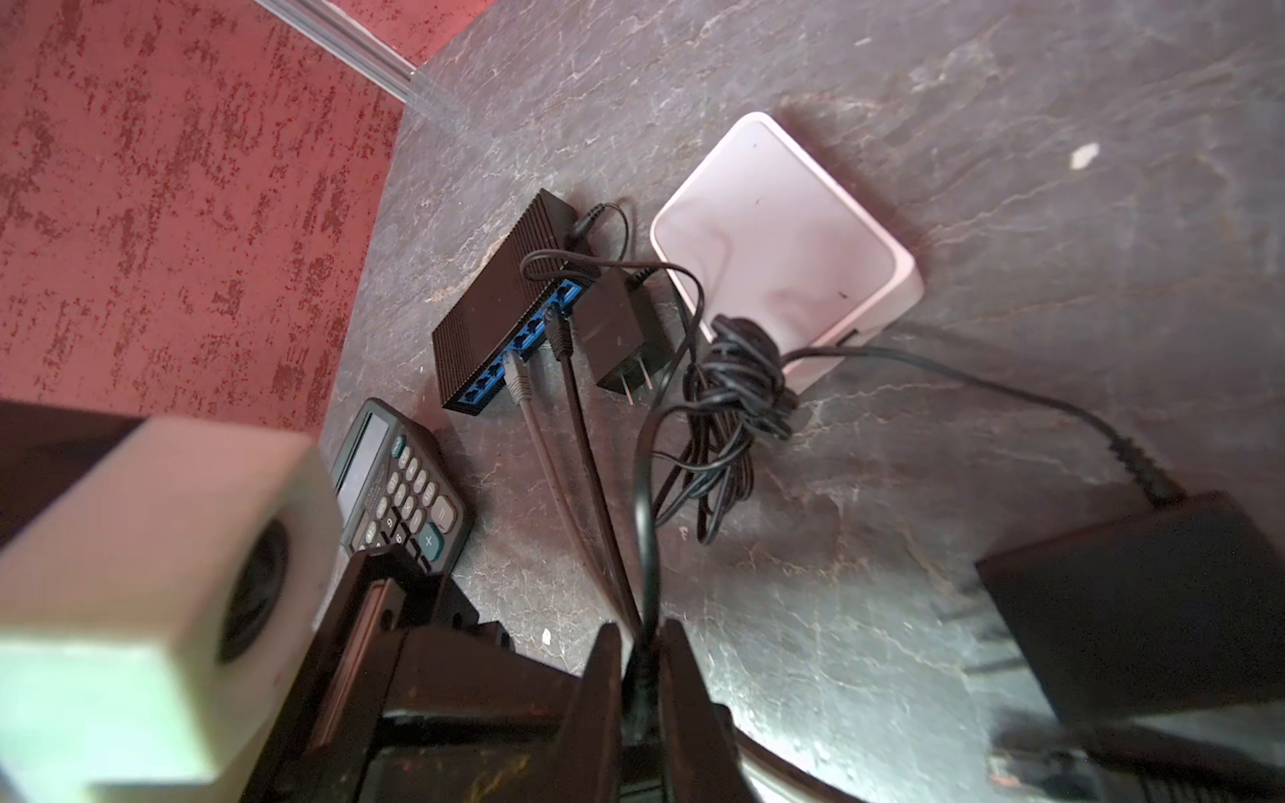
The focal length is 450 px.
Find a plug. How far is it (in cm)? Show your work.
Position in the image: (613, 316)
Opposite edges: (598, 279), (641, 385)
Size in pixels = sqrt((641 - 598)^2 + (385 - 279)^2) = 114 px
Real size ≈ 5.7 cm
Distance from the camera = focal length * real size / size in pixels = 450 * 5.7 / 114 = 22.5 cm
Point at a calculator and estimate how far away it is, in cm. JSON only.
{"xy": [403, 506], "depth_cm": 32.7}
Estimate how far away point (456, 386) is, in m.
0.30
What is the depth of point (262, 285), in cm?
55.2
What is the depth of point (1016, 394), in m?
0.14
